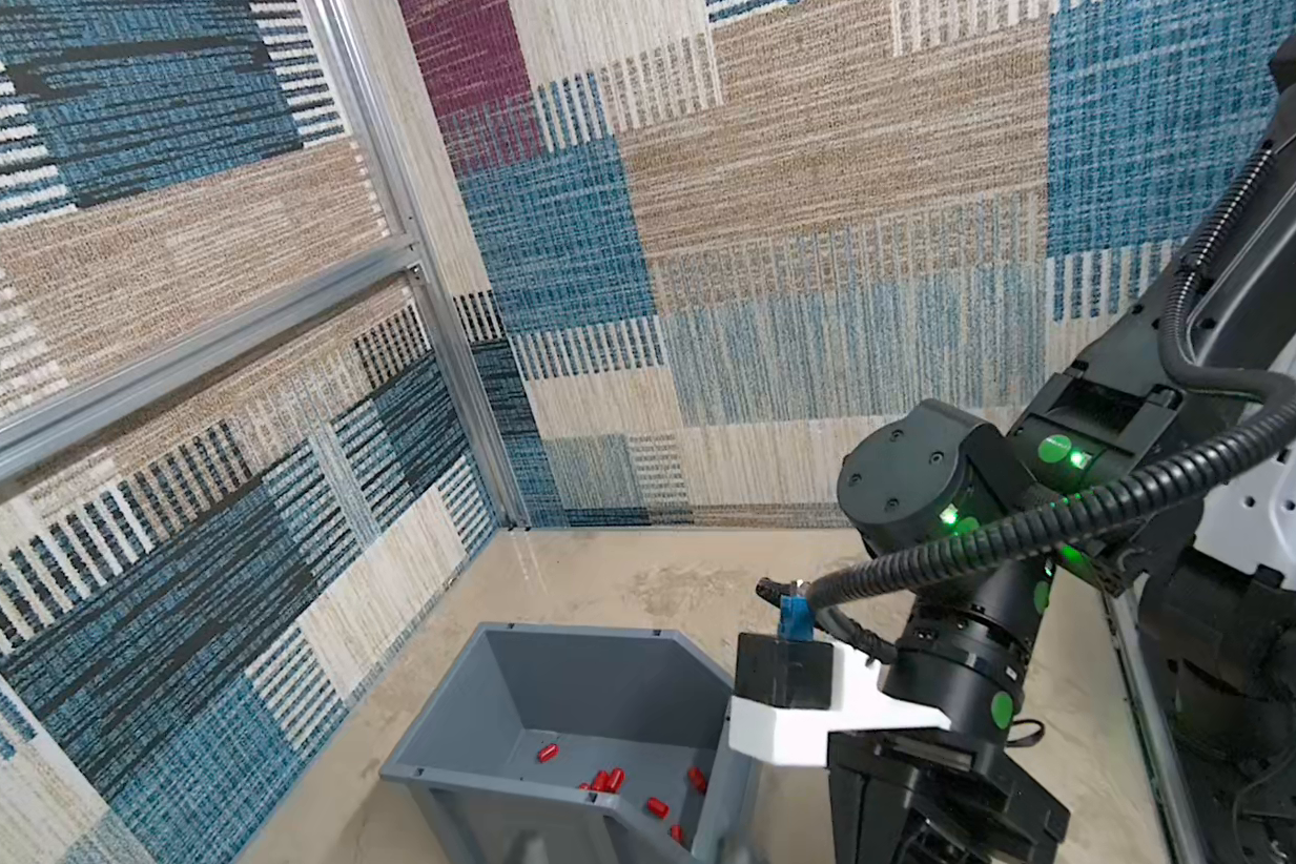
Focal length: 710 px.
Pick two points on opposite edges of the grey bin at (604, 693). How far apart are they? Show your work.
Actual span: about 26.1 cm
Opposite edges: (412, 723), (754, 797)
Span in the image = sqrt((754 - 412)^2 + (797 - 723)^2) = 350 px
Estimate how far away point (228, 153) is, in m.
0.68
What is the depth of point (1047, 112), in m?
0.60
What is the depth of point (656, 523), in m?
0.98
